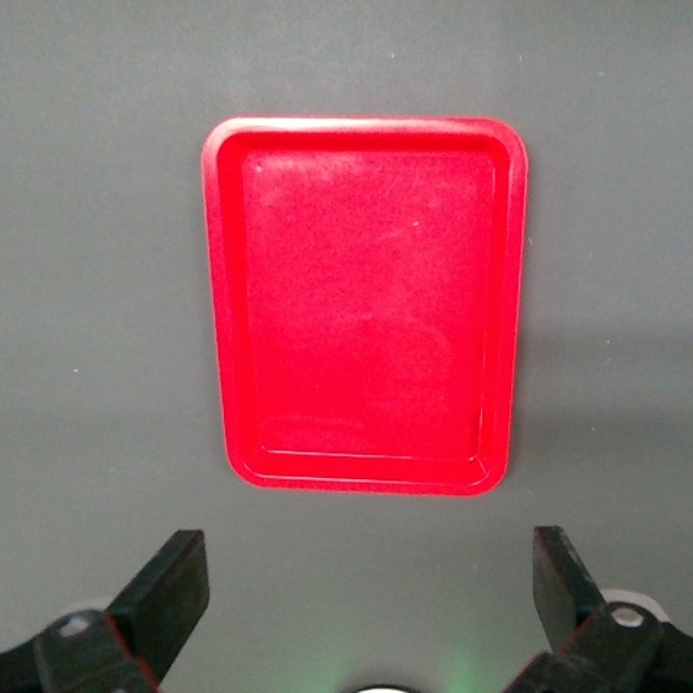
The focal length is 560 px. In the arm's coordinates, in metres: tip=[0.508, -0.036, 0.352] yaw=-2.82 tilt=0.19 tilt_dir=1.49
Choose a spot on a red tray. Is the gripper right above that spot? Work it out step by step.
Red tray: pixel (363, 303)
Going straight down, the gripper lands at: (423, 320)
Offset right in the image ≈ -0.055 m
Offset up in the image ≈ 0.016 m
Image right, in the arm's axes = (cos(yaw), sin(yaw)) = (cos(-2.82), sin(-2.82)) = (-0.949, -0.316)
Image up, in the arm's axes = (-sin(yaw), cos(yaw)) = (0.316, -0.949)
Move = offset right × image right + offset up × image up = -0.055 × (-0.949, -0.316) + 0.016 × (0.316, -0.949) = (0.057, 0.002) m
Goal = tip + move = (0.508, -0.036) + (0.057, 0.002) = (0.565, -0.034) m
Length of the move = √(0.057² + 0.002²) = 0.057 m
Lined up (within 0.02 m)? 0.057 ≥ 0.02, so no
